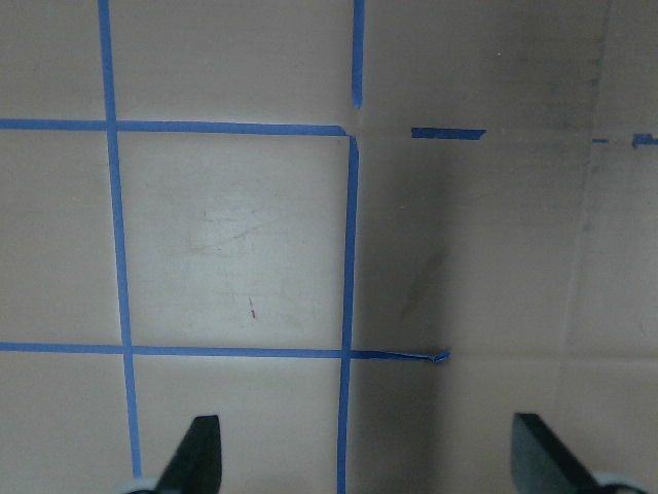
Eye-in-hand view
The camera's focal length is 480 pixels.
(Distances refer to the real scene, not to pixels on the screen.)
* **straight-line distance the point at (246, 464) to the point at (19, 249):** 34.3 cm.
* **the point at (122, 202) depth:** 48.3 cm.
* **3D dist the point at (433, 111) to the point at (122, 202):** 32.4 cm.
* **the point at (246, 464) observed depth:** 55.4 cm.
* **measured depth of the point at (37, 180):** 47.7 cm.
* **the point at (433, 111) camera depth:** 46.5 cm.
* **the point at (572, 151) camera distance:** 47.4 cm.
